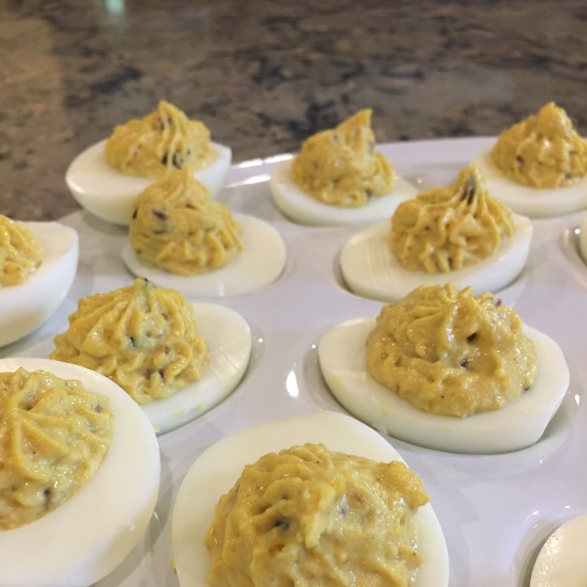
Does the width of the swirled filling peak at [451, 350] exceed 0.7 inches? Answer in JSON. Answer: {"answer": true}
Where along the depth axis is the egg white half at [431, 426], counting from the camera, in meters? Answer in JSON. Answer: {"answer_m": 0.189}
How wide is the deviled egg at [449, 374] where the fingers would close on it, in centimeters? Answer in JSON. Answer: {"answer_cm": 3.4}
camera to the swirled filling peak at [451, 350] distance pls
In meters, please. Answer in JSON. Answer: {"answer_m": 0.194}
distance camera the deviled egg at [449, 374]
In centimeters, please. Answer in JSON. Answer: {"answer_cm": 19.1}
